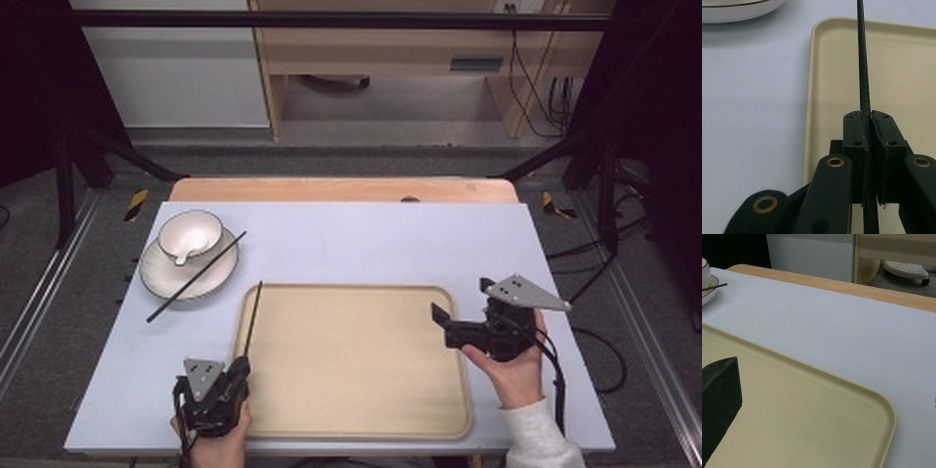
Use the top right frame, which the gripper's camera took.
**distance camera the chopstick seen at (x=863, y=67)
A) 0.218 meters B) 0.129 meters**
B

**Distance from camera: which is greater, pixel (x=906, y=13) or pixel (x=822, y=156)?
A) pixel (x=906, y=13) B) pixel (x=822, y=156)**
A

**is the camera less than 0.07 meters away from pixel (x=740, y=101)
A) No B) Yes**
A

